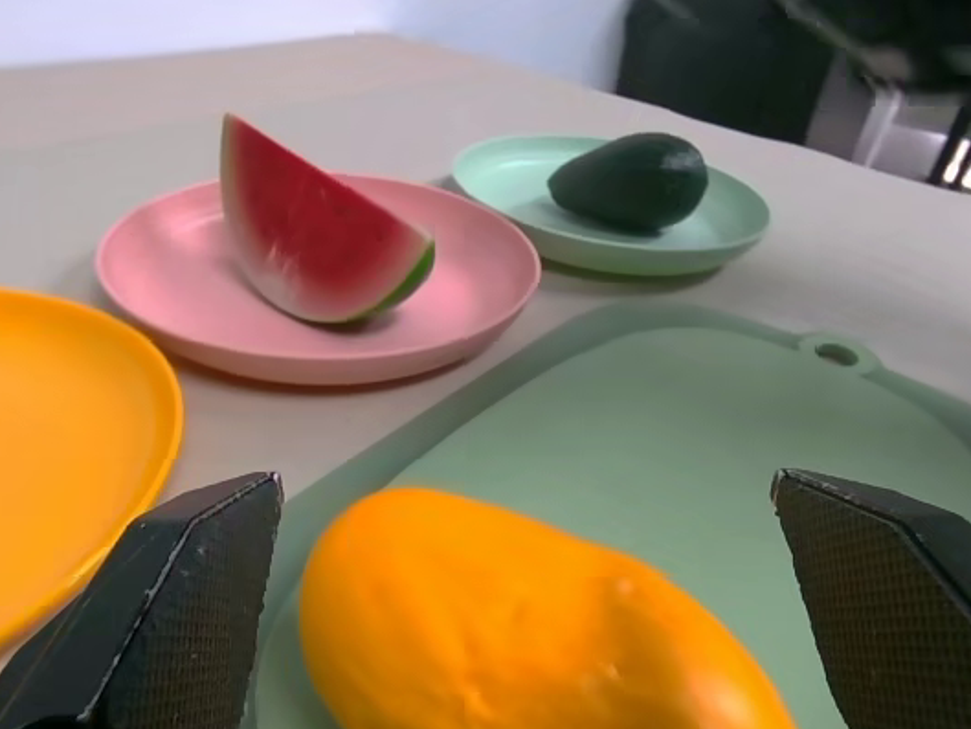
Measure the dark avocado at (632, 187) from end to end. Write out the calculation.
True size ≈ 7.6 cm
Edge pixels: (576, 216), (701, 153)
Size in the image = √((701 - 576)² + (216 - 153)²) = 140 px
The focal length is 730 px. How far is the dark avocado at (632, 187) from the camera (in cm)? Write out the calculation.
Distance = focal length × true size / size in the image = 730 × 7.6 / 140 = 39.6 cm
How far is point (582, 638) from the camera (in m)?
0.116
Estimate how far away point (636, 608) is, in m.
0.119
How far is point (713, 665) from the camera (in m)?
0.111
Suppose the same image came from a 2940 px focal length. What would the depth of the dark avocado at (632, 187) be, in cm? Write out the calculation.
Distance = focal length × true size / size in the image = 2940 × 7.6 / 140 = 159.6 cm
